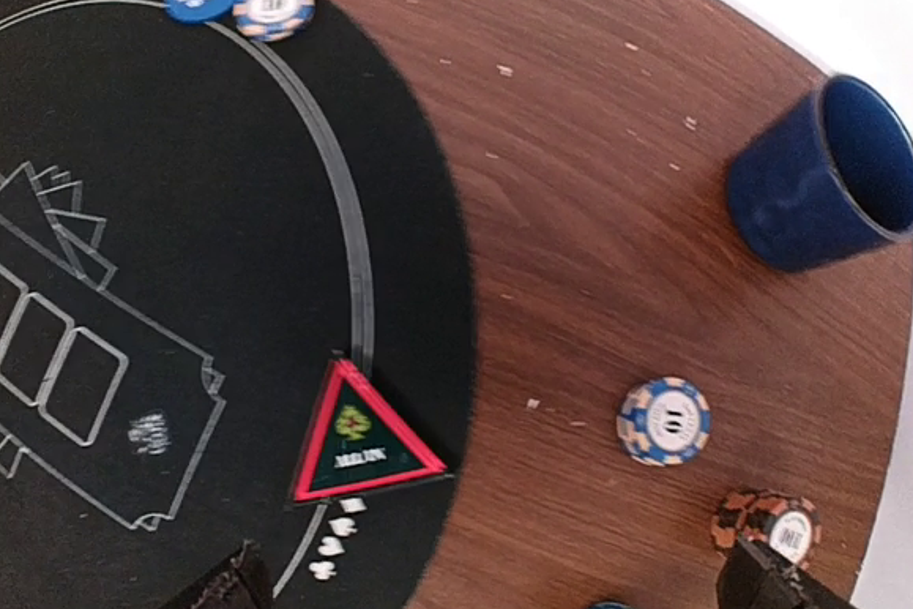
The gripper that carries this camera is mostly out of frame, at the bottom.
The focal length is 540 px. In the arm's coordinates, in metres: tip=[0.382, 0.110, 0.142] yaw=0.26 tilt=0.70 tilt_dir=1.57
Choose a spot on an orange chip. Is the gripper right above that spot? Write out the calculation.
Orange chip: pixel (770, 524)
Where the gripper would land: (435, 505)
Error right in the image ≈ 0.144 m
Error up in the image ≈ -0.019 m
Image right, in the arm's axes = (cos(yaw), sin(yaw)) = (cos(0.26), sin(0.26)) = (0.966, 0.257)
Image up, in the arm's axes = (-sin(yaw), cos(yaw)) = (-0.257, 0.966)
Move = error right × image right + error up × image up = 0.144 × (0.966, 0.257) + (-0.019) × (-0.257, 0.966) = (0.144, 0.019) m
Target = tip + move = (0.382, 0.110) + (0.144, 0.019) = (0.526, 0.129) m
Length of the move = √(0.144² + 0.019²) = 0.145 m
Lined up (within 0.02 m)? 0.145 ≥ 0.02, so no
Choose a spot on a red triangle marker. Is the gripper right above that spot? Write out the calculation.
Red triangle marker: pixel (365, 447)
Where the gripper would land: (435, 505)
Error right in the image ≈ -0.029 m
Error up in the image ≈ 0.024 m
Image right, in the arm's axes = (cos(yaw), sin(yaw)) = (cos(0.26), sin(0.26)) = (0.966, 0.257)
Image up, in the arm's axes = (-sin(yaw), cos(yaw)) = (-0.257, 0.966)
Move = error right × image right + error up × image up = -0.029 × (0.966, 0.257) + 0.024 × (-0.257, 0.966) = (-0.034, 0.016) m
Target = tip + move = (0.382, 0.110) + (-0.034, 0.016) = (0.348, 0.126) m
Length of the move = √((-0.034)² + 0.016²) = 0.038 m
Lined up (within 0.02 m)? 0.038 ≥ 0.02, so no
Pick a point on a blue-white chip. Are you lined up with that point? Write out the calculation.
Blue-white chip: pixel (664, 420)
Where the gripper would land: (435, 505)
Error right in the image ≈ 0.103 m
Error up in the image ≈ 0.034 m
Image right, in the arm's axes = (cos(yaw), sin(yaw)) = (cos(0.26), sin(0.26)) = (0.966, 0.257)
Image up, in the arm's axes = (-sin(yaw), cos(yaw)) = (-0.257, 0.966)
Move = error right × image right + error up × image up = 0.103 × (0.966, 0.257) + 0.034 × (-0.257, 0.966) = (0.091, 0.059) m
Target = tip + move = (0.382, 0.110) + (0.091, 0.059) = (0.473, 0.169) m
Length of the move = √(0.091² + 0.059²) = 0.108 m
Lined up (within 0.02 m)? 0.108 ≥ 0.02, so no
